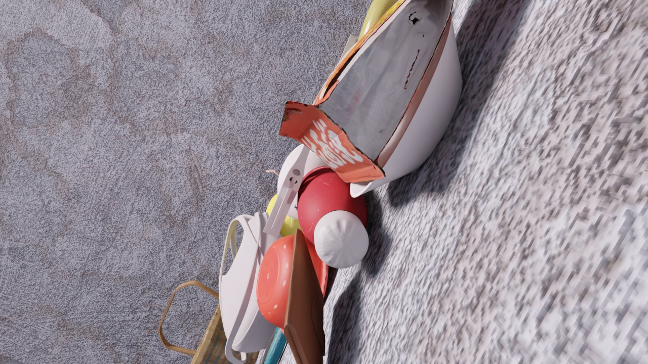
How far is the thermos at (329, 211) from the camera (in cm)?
47.5
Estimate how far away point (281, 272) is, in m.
0.524
